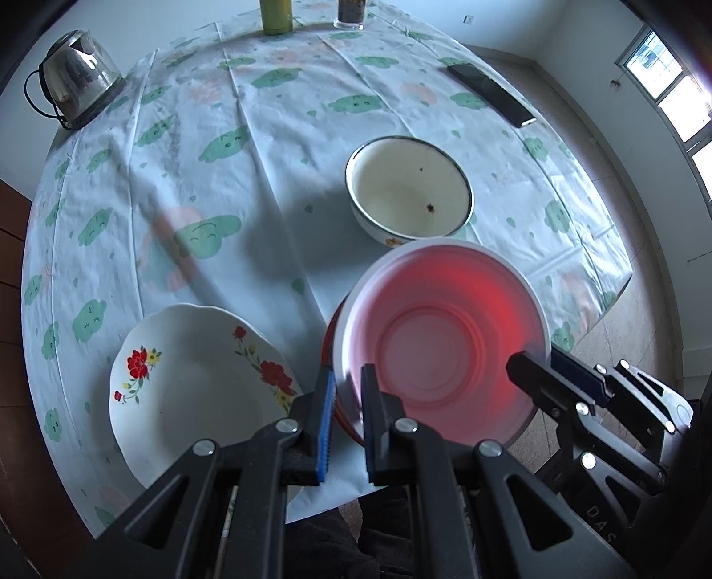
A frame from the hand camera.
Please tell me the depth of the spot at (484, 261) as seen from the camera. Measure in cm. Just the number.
13.3
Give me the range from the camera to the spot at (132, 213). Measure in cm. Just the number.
22.6
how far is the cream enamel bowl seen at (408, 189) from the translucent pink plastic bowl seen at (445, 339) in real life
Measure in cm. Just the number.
15.6
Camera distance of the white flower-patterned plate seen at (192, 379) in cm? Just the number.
19.2
